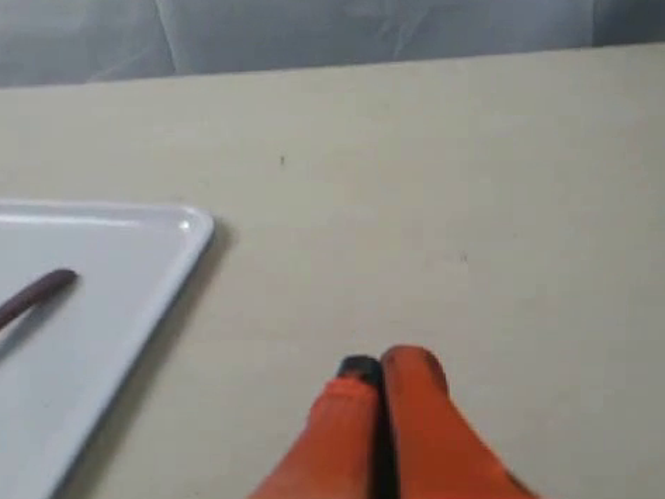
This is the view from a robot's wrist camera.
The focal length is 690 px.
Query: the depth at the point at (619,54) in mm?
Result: Depth: 629 mm.
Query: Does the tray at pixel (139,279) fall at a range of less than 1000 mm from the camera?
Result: yep
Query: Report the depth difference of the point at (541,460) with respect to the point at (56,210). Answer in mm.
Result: Around -195 mm, I think.
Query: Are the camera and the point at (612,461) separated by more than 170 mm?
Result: yep
